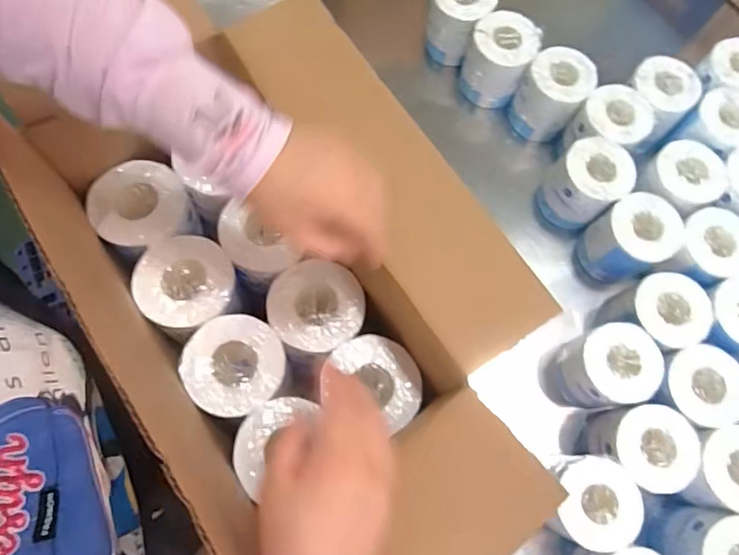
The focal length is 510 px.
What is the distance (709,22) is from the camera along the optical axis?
101.9cm

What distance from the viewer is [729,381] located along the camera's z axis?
2.078 feet

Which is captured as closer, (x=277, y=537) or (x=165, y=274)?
(x=277, y=537)

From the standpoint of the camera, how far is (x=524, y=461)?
1.240ft

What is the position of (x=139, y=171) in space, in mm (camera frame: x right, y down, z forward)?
(-249, -114, 555)

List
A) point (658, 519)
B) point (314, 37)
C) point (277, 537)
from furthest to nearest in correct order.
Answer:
1. point (658, 519)
2. point (314, 37)
3. point (277, 537)

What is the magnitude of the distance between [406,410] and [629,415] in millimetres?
308

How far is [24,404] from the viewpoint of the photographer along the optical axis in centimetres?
21.7

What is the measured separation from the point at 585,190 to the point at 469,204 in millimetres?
341

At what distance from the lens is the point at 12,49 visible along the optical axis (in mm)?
301

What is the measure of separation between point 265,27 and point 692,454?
66.9 cm

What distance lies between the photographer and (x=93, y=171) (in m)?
0.54

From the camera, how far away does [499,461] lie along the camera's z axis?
0.38m

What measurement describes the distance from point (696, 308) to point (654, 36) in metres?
0.73

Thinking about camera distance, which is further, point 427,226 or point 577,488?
point 577,488

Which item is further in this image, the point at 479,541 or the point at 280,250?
the point at 280,250

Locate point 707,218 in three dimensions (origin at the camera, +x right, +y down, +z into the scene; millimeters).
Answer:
(466, -82, 708)

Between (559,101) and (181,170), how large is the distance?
541 mm

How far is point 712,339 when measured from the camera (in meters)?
0.68

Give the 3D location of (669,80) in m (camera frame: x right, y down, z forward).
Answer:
(0.452, -0.297, 0.775)

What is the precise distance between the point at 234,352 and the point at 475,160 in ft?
2.21

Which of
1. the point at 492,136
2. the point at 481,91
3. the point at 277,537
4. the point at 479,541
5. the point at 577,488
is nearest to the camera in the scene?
the point at 277,537

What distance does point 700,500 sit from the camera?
2.092ft
